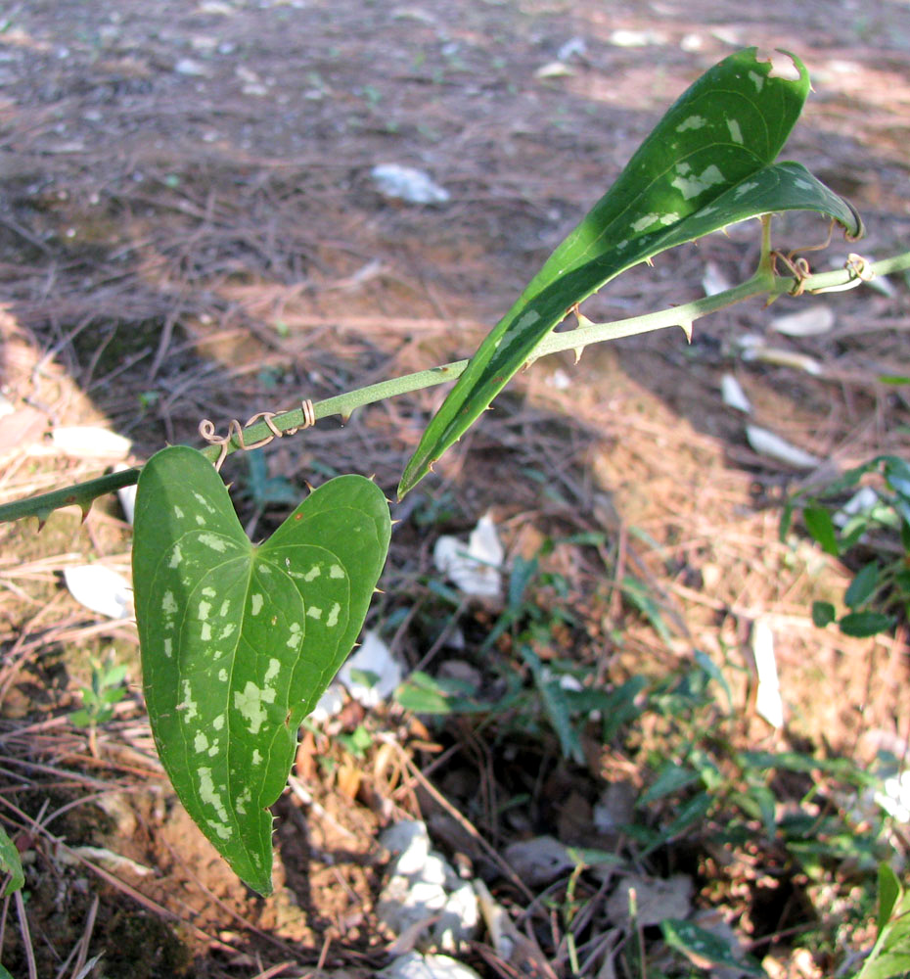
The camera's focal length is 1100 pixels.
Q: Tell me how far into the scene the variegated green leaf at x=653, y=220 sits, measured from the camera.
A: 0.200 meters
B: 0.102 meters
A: A
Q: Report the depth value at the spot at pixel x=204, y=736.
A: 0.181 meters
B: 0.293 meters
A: A
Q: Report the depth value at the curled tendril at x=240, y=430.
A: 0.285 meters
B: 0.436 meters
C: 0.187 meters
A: C
